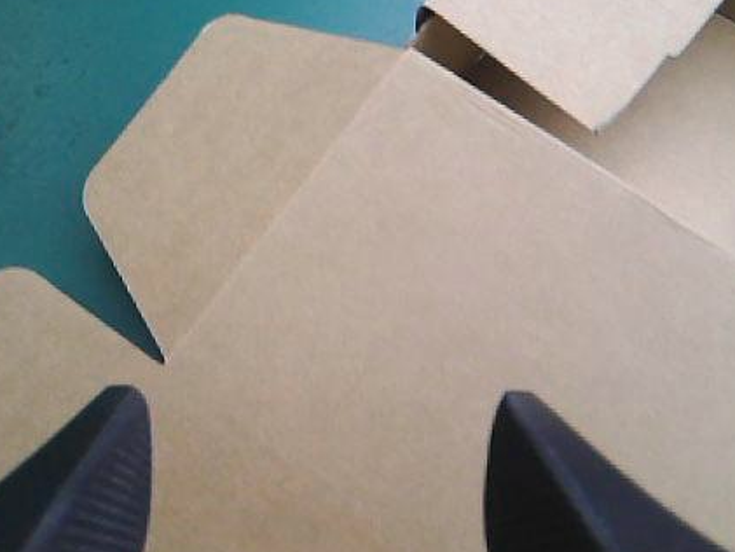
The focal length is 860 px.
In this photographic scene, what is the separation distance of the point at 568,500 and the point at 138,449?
0.176 ft

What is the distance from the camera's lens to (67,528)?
85 mm

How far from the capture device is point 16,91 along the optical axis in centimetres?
47.6

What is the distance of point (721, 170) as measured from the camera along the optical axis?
0.477m

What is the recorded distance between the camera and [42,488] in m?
0.089

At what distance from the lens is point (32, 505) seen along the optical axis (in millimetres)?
86

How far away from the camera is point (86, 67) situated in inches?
19.07

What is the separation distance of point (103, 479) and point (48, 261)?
36.7 centimetres

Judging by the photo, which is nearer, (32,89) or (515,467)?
(515,467)

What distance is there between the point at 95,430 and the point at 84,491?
1.2 cm

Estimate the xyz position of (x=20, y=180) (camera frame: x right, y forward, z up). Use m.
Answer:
(-0.188, 0.454, 0.051)

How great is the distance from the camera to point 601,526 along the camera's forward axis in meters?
0.088

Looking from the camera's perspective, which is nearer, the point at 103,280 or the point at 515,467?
the point at 515,467

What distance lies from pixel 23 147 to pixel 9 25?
8.7 centimetres

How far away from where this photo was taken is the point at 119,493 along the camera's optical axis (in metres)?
0.103

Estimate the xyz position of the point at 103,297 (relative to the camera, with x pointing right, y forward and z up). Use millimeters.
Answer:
(-133, 431, -11)
